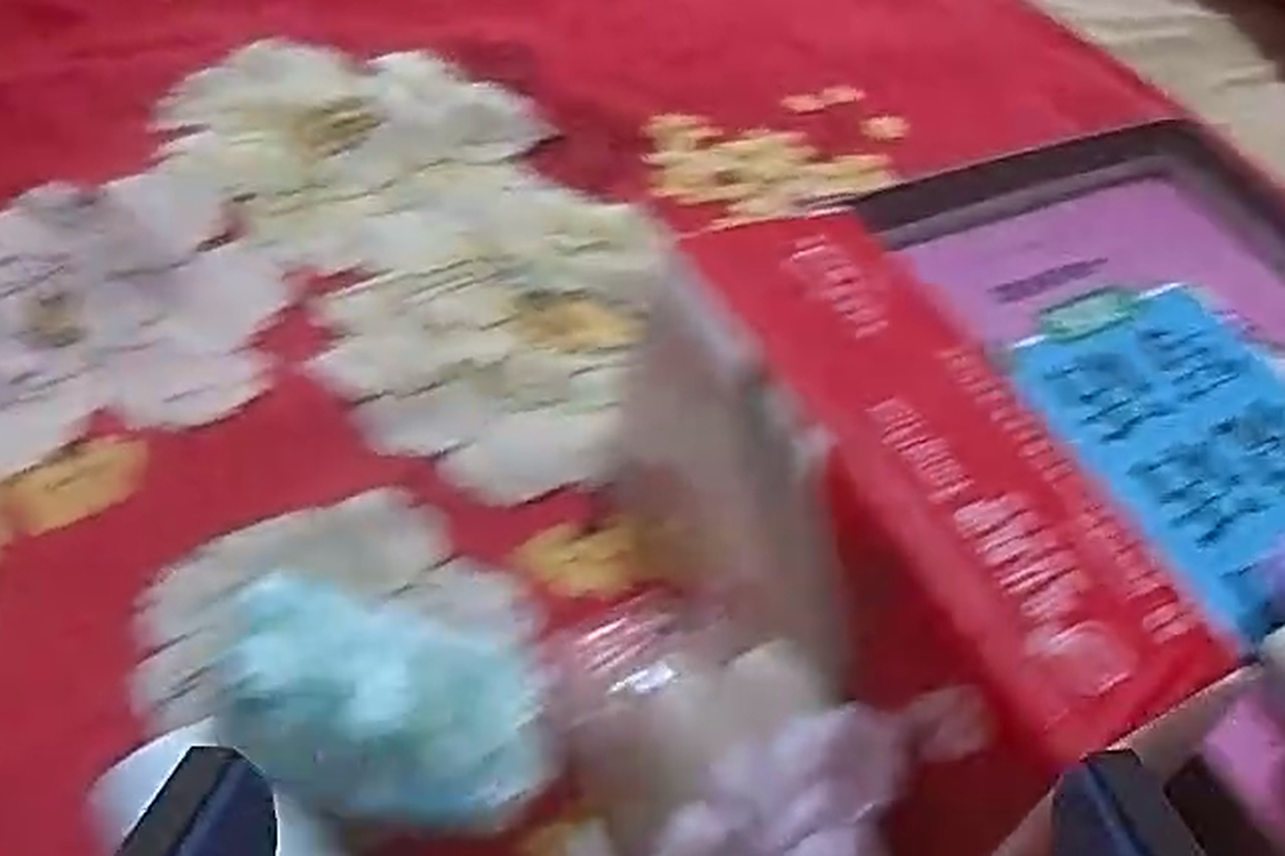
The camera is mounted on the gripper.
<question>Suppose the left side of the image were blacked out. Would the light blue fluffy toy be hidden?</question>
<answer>yes</answer>
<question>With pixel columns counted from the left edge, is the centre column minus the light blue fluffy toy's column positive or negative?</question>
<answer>positive</answer>
